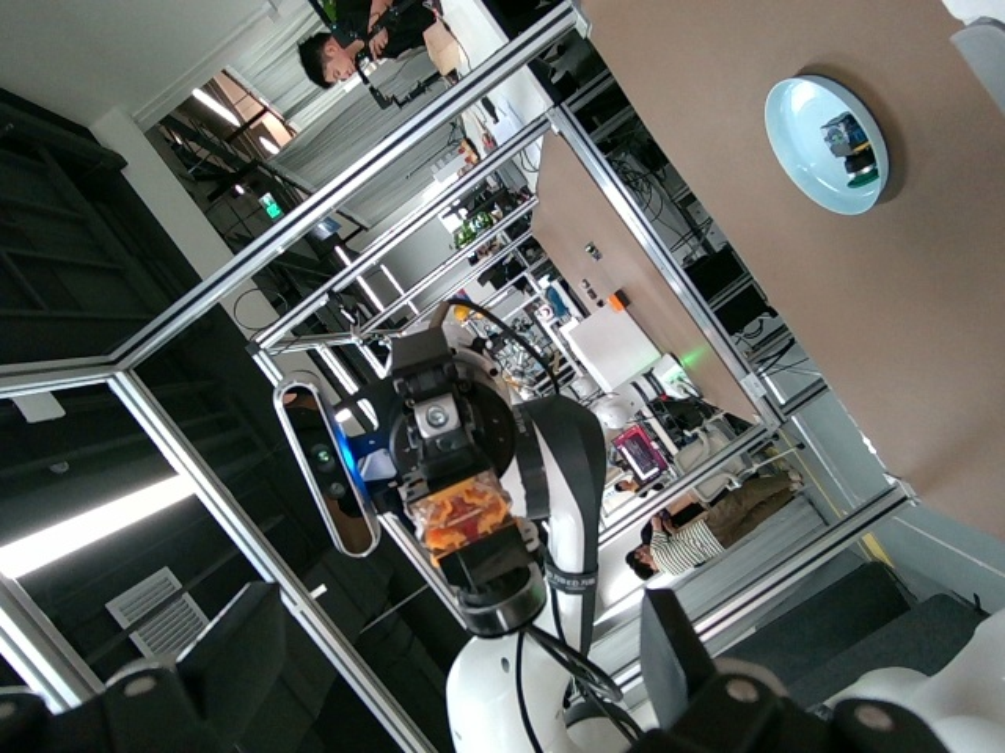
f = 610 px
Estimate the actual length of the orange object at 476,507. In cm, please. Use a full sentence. The true length of the orange object at 476,507, not its pixel size, is 5.6 cm.
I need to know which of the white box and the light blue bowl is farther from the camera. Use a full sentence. Comparing how far the white box and the light blue bowl are from the camera, the farther is the white box.
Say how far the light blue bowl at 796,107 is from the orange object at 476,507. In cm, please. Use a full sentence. distance from the light blue bowl at 796,107 to the orange object at 476,507 is roughly 65.6 cm
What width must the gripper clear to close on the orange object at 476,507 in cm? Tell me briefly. Measured across, the orange object at 476,507 comes to 3.5 cm.
